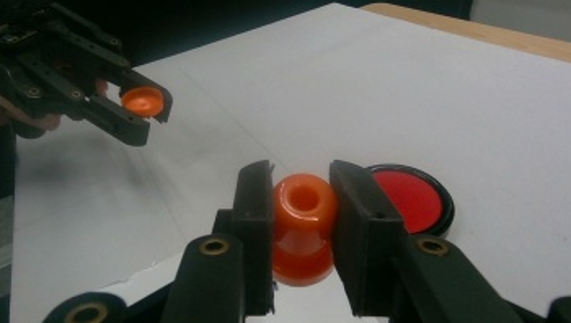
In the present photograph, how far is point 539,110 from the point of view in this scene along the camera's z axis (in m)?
0.301

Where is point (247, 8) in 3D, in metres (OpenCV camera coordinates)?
(-0.063, -0.250, 0.583)

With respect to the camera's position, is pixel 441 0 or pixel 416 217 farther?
pixel 441 0

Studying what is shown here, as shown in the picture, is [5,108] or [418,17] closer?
[5,108]

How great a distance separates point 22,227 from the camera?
0.835ft

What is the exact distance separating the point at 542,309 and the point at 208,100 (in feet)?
1.056

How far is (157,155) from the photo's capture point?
1.015 feet

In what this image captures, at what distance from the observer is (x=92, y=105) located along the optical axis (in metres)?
0.215

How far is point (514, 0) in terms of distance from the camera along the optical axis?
1451 millimetres

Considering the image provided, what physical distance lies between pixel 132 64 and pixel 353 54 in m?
0.311

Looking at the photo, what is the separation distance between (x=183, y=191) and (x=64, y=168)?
12.8cm

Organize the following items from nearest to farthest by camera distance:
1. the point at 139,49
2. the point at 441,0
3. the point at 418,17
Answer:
1. the point at 139,49
2. the point at 418,17
3. the point at 441,0

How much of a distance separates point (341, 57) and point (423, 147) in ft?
0.619

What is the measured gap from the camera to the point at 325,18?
53.3 cm

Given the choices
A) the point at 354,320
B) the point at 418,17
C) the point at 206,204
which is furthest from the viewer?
the point at 418,17

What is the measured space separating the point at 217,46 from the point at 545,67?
38.2cm

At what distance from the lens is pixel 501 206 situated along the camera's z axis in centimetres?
22.5

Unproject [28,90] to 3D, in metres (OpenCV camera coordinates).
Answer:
(-0.151, -0.042, 0.201)

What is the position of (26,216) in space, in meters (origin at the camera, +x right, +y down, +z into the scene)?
(-0.201, 0.042, 0.265)

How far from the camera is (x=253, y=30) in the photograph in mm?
531

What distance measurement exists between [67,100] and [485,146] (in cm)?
29.0

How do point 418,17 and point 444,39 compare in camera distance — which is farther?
point 418,17

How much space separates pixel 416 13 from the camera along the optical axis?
56.3cm
